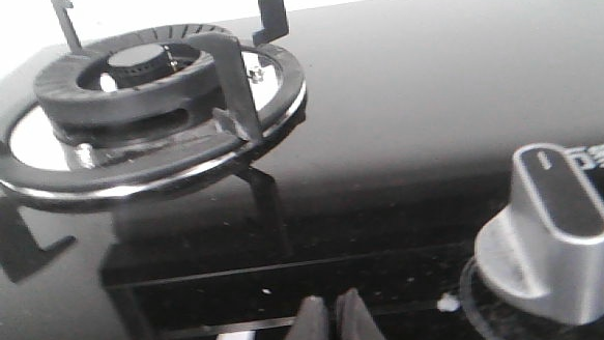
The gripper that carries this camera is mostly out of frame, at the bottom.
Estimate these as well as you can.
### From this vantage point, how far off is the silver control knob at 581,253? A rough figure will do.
5 in

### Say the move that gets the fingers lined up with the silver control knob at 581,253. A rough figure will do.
right by 2 in and up by 1 in

